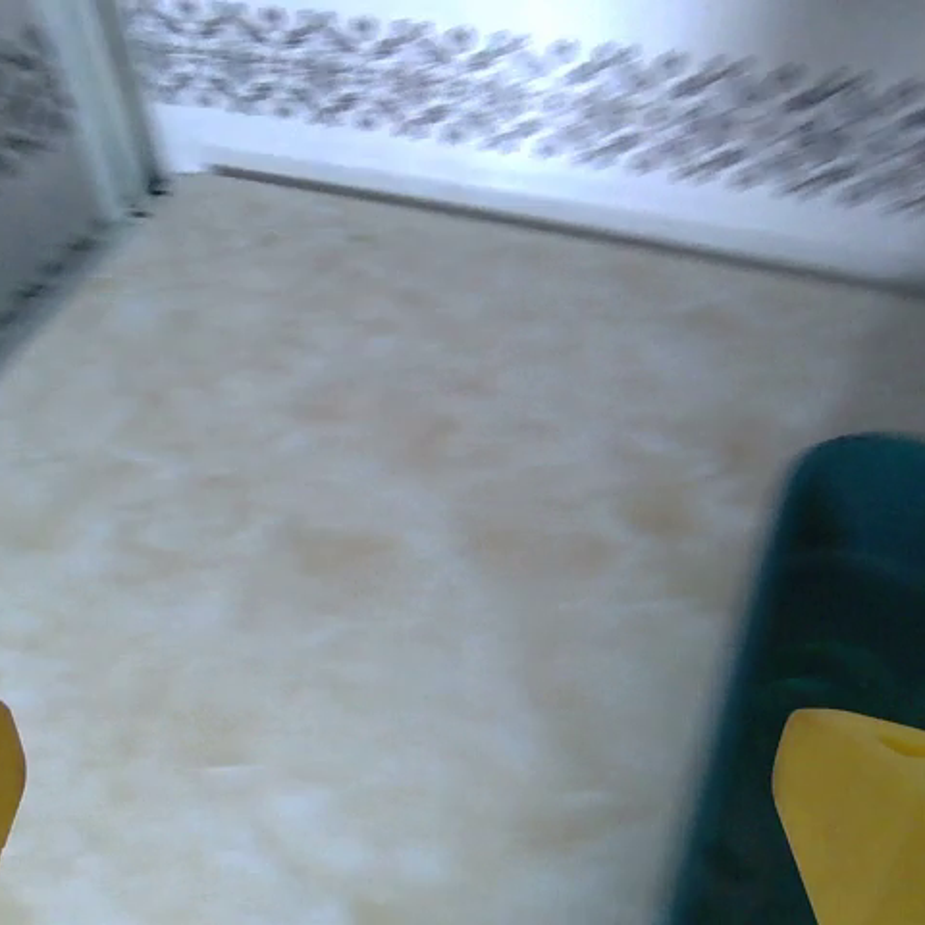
gripper approach offset of the teal bin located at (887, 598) (mm): 187
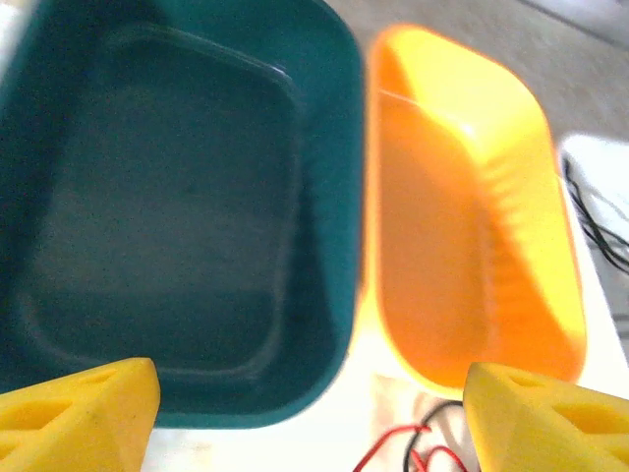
gripper approach offset of the teal bin located at (182, 135) (mm): 177
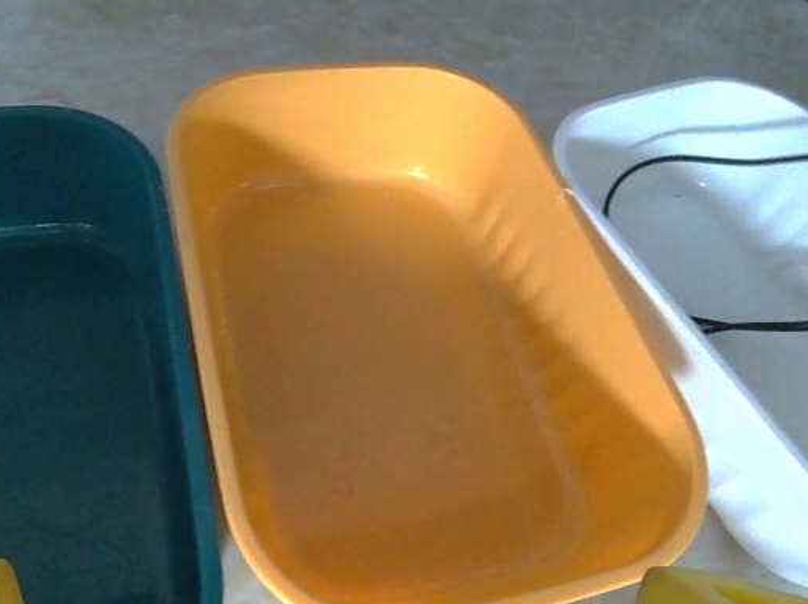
gripper approach offset of the orange bin located at (455, 444) (mm): 159
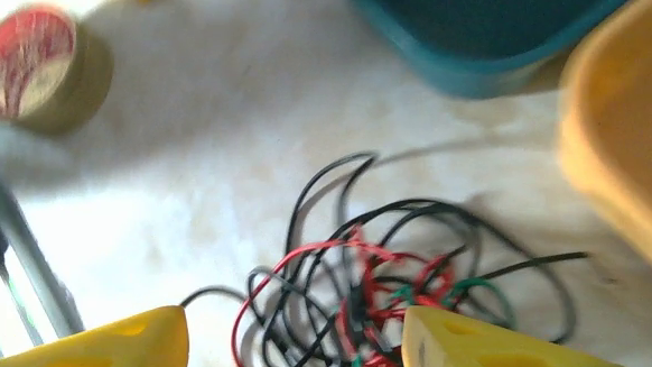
gripper approach offset of the orange bin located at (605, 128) (mm): 149
